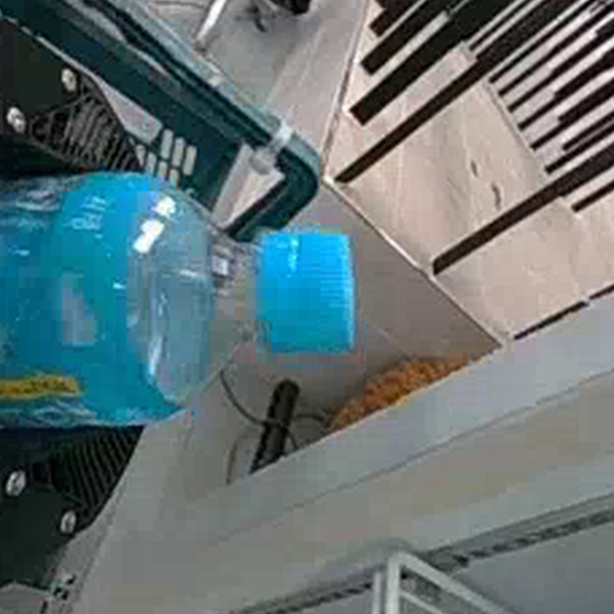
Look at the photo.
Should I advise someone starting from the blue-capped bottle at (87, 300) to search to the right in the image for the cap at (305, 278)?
yes
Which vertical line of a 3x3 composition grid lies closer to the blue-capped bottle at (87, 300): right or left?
left
